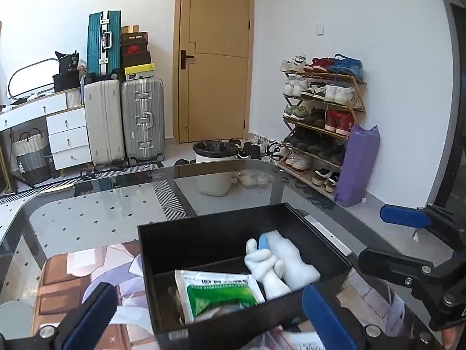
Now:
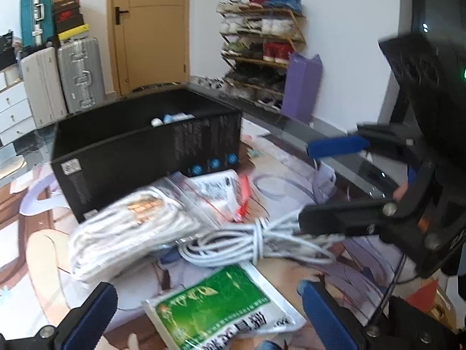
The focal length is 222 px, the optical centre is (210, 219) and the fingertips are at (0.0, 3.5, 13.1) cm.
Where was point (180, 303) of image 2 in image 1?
out of view
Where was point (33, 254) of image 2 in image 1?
out of view
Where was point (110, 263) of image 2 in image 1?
out of view
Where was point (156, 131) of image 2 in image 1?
[270, 304]
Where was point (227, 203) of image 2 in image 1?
out of view
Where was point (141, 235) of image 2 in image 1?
out of view
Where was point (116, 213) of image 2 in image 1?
out of view
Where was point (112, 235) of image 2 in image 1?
out of view
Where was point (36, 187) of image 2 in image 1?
[100, 280]
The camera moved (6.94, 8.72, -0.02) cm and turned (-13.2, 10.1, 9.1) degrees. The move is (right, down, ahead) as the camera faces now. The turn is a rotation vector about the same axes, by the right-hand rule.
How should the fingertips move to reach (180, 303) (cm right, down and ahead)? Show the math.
Match in image 1: out of view, so can't triangulate
Estimated depth ≈ 13.1 cm
Right of the camera ≈ -1.9 cm
Down from the camera ≈ 5.3 cm
Offset = (right, down, depth) - fingertips = (-1.9, 5.3, 13.1) - (0.0, 3.5, 13.1) = (-1.9, 1.8, 0.0) cm
Between the fingers? maybe
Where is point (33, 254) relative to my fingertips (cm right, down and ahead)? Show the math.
Match in image 1: out of view, so can't triangulate
Estimated depth ≈ 15.7 cm
Right of the camera ≈ -16.6 cm
Down from the camera ≈ 3.3 cm
Offset = (right, down, depth) - fingertips = (-16.6, 3.3, 15.7) - (0.0, 3.5, 13.1) = (-16.6, -0.2, 2.6) cm
Between the fingers? no
